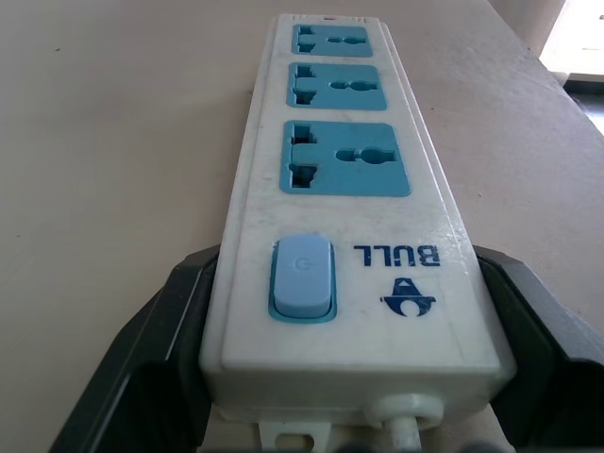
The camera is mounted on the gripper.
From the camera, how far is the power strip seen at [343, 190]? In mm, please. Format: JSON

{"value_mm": 93}

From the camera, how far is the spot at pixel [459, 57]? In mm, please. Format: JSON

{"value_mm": 228}

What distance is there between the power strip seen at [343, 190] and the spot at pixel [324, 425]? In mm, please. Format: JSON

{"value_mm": 53}

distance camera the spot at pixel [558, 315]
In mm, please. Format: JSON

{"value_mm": 63}

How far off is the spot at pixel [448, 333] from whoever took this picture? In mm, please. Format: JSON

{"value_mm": 67}

